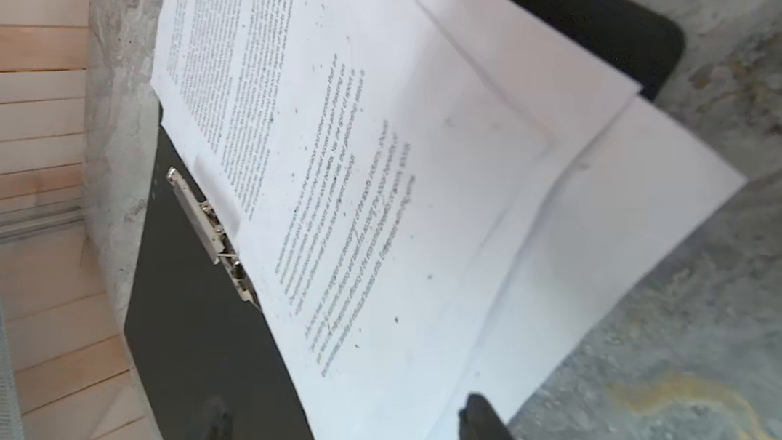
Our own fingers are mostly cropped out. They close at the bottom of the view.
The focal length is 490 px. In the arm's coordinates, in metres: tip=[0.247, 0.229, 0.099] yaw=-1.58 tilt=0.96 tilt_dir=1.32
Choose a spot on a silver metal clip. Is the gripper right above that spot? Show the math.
Silver metal clip: at (197, 208)
Spot straight below the gripper: (568, 282)
Offset right in the image ≈ -0.265 m
Offset up in the image ≈ -0.061 m (as if seen from straight overhead; perspective puts the point's pixel above the landing spot)
Image right, in the arm's axes = (cos(yaw), sin(yaw)) = (cos(-1.58), sin(-1.58)) = (-0.009, -1.000)
Image up, in the arm's axes = (-sin(yaw), cos(yaw)) = (1.000, -0.009)
Move = offset right × image right + offset up × image up = -0.265 × (-0.009, -1.000) + (-0.061) × (1.000, -0.009) = (-0.059, 0.266) m
Target = tip + move = (0.247, 0.229) + (-0.059, 0.266) = (0.188, 0.495) m
Distance to move = √((-0.059)² + 0.266²) = 0.272 m
Lined up (within 0.02 m)? 0.272 ≥ 0.02, so no
